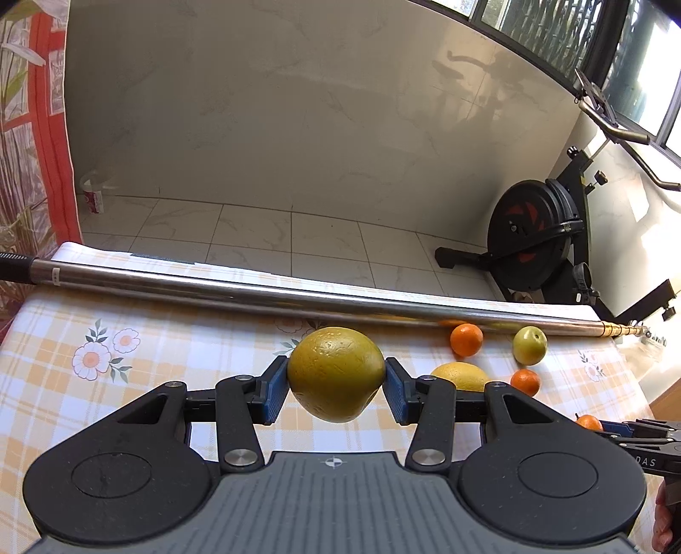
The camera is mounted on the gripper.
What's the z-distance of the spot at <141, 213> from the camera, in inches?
43.1
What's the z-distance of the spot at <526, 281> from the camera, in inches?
43.5
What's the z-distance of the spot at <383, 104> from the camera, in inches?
41.0
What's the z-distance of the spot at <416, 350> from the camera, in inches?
12.7
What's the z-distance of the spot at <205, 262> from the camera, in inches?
40.1
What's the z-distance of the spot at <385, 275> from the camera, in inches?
47.5
